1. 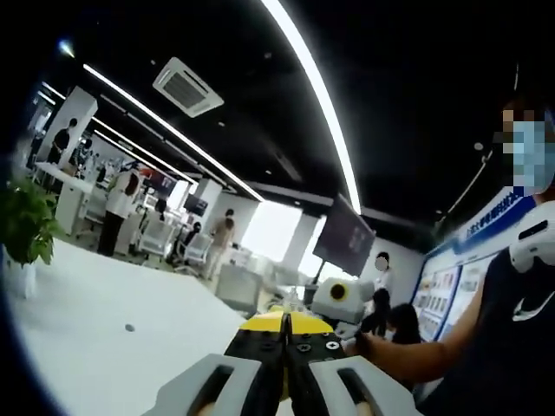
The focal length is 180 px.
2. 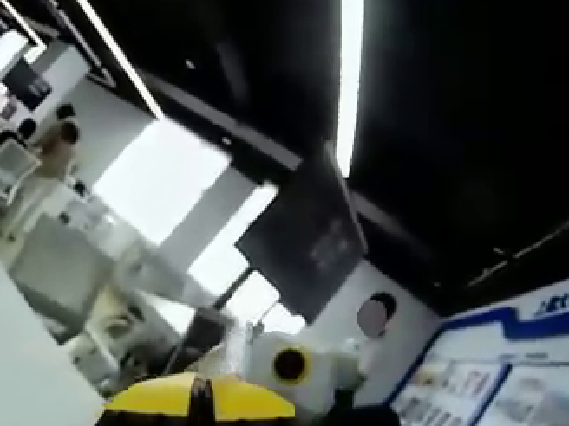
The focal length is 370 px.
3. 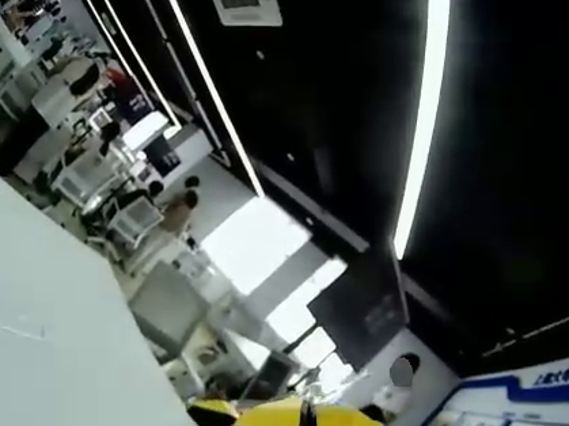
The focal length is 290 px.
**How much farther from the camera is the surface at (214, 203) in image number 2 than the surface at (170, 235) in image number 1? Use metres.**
2.78

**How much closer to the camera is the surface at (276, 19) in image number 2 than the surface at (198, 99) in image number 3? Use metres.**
2.87

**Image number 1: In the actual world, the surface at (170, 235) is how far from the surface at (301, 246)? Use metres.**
3.57

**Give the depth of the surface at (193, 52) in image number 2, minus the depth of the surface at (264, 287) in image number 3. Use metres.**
-1.47

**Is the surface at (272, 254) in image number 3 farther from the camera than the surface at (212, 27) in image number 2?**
Yes.

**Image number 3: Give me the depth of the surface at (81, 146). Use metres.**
2.14

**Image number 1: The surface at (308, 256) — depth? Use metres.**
5.00

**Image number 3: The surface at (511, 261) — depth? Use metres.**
1.93

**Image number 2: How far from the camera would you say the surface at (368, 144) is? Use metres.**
3.16

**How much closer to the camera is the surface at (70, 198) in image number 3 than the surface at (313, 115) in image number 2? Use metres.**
1.25

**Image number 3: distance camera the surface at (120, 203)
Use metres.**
2.96

